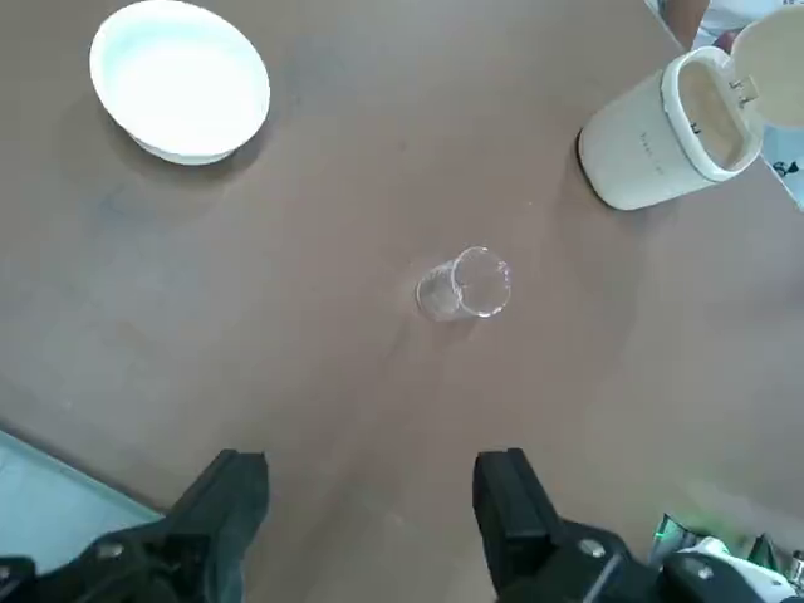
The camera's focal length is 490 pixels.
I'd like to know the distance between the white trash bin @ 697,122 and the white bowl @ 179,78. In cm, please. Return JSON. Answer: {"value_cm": 52.2}
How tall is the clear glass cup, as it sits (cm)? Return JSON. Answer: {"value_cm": 5.6}
